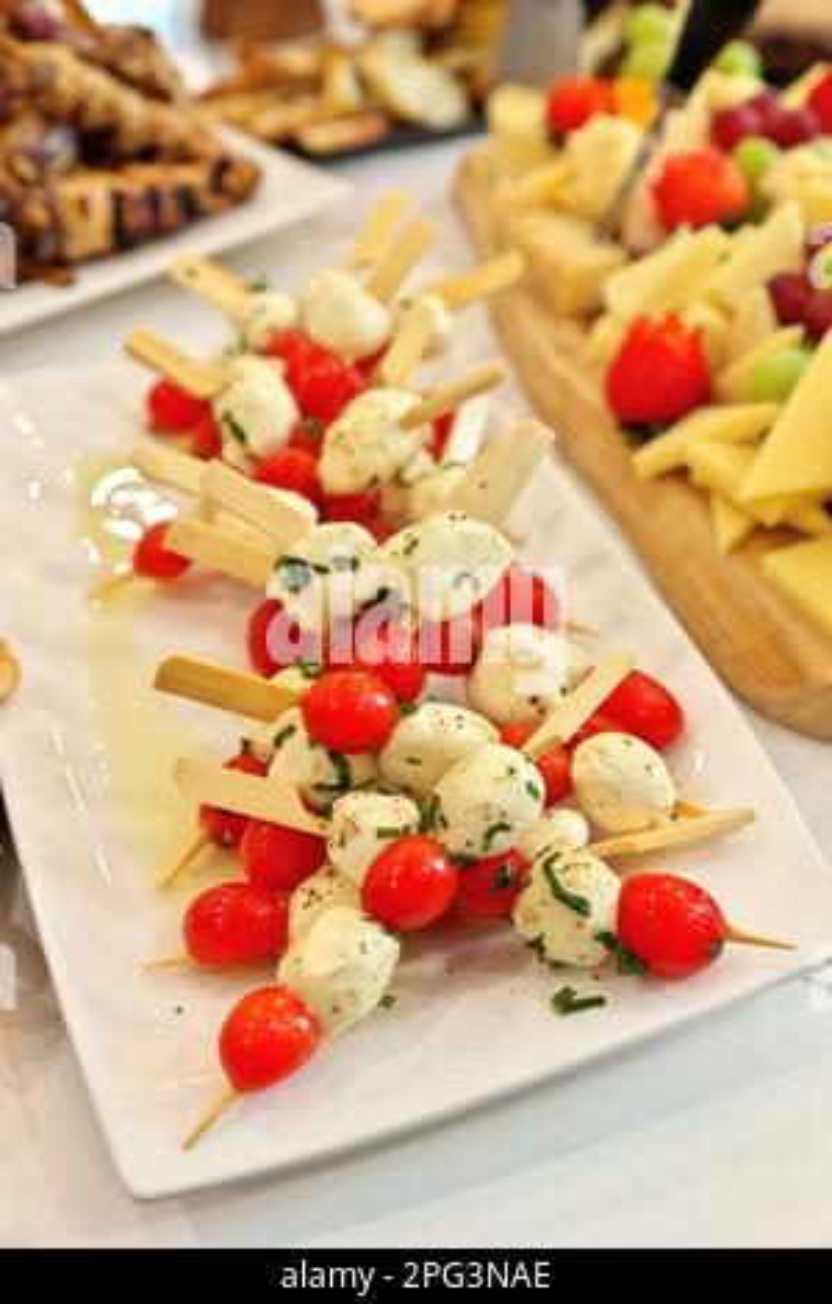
Prompt: Please estimate how far the cherry tomato at pixel (669, 925) lies from the red cherry tomato at pixel (658, 373). Give it in mm. Format: JSON
Response: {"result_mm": 240}

Prompt: Please estimate how far the white mozzarella ball at pixel (342, 966) lies from the mozzarella ball at pixel (336, 575). Give it in mm. Format: JSON
Response: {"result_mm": 113}

Prompt: Please estimate how far the yellow cheese slice at pixel (703, 428) lies from the point at (617, 173). Give it in mm. Format: JSON
Response: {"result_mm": 168}

Prompt: Please estimate how far the wooden skewer stick at pixel (675, 833) lies from the point at (106, 559). Give it in mm. Format: JSON
Response: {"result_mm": 203}

Prompt: Please estimate how far the point at (536, 151) lies from the point at (658, 406). Give it in mm. Format: JSON
Response: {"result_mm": 209}

Prompt: What's the depth to the cherry tomato at pixel (669, 925) in mm? Format: JSON
Response: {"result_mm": 480}

Prompt: What's the depth to the red cherry tomato at pixel (658, 373) in mm? Format: JSON
Response: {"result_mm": 670}

